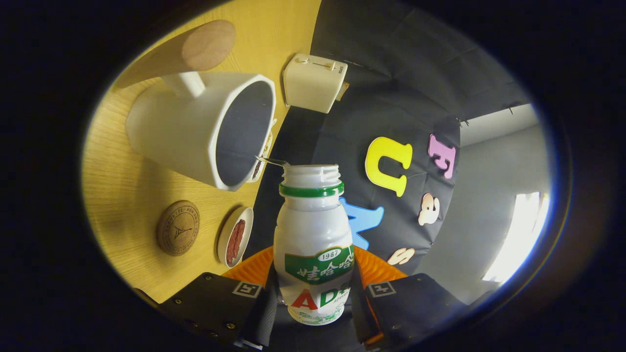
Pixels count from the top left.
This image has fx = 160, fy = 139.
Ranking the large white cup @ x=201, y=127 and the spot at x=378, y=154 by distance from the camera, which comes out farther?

Given the large white cup @ x=201, y=127 and the spot at x=378, y=154, the farther one from the lens is the spot at x=378, y=154.

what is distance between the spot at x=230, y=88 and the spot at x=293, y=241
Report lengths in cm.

The spot at x=230, y=88 and the spot at x=293, y=241 sit about 9.4 cm from each other.

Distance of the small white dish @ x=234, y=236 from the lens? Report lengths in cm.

The camera sees the small white dish @ x=234, y=236 at a depth of 29.2 cm.

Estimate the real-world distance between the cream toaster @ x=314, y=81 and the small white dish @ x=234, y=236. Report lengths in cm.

The actual distance between the cream toaster @ x=314, y=81 and the small white dish @ x=234, y=236 is close to 52.2 cm.

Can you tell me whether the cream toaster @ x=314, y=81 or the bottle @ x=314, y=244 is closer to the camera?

The cream toaster @ x=314, y=81 and the bottle @ x=314, y=244 differ in depth, and the closer of them is the bottle.

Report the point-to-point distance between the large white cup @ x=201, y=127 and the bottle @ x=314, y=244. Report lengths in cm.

Taking depth into account, the large white cup @ x=201, y=127 and the bottle @ x=314, y=244 are 8.5 cm apart.

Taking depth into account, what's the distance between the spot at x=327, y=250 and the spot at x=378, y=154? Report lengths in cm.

The distance from the spot at x=327, y=250 to the spot at x=378, y=154 is 86.0 cm.

